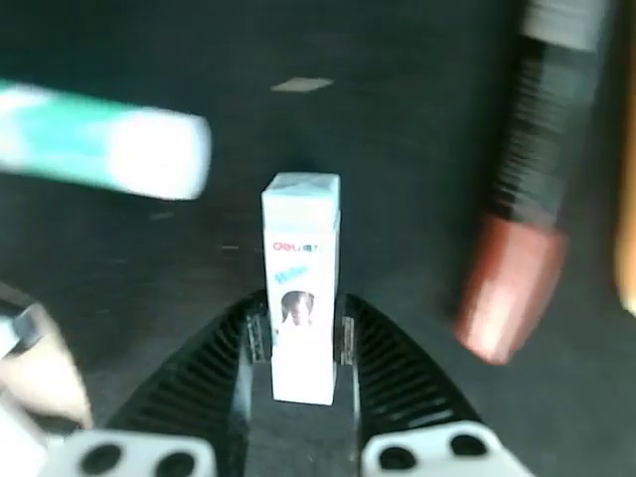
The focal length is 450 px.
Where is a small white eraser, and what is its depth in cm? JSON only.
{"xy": [301, 201], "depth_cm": 11.1}
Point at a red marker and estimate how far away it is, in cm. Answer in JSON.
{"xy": [513, 277], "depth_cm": 13.6}
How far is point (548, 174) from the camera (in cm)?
12.8
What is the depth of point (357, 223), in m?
0.139
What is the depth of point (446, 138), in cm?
12.5
